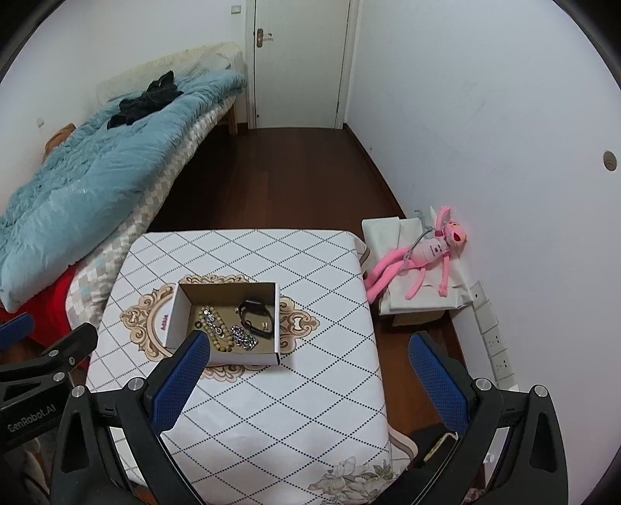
| spatial distance the pink plush toy seen at (424, 253) to the surface at (345, 329) | 53.9 cm |
| distance from camera to the surface at (160, 258) | 47.3 cm |
| camera depth of the pink plush toy seen at (424, 253) | 78.9 cm |
| estimated depth of the surface at (365, 383) | 34.8 cm |
| distance between the surface at (385, 213) and the surface at (264, 402) | 123.4 cm |
